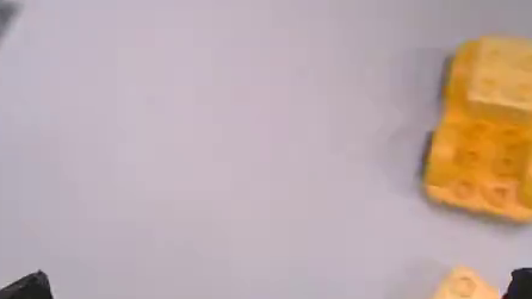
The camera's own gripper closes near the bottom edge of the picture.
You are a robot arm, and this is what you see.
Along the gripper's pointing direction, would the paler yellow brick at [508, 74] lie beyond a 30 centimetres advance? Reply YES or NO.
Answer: NO
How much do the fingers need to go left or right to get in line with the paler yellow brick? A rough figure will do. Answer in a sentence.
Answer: The horizontal offset in the image from the tool tip to the paler yellow brick is 11 centimetres right.
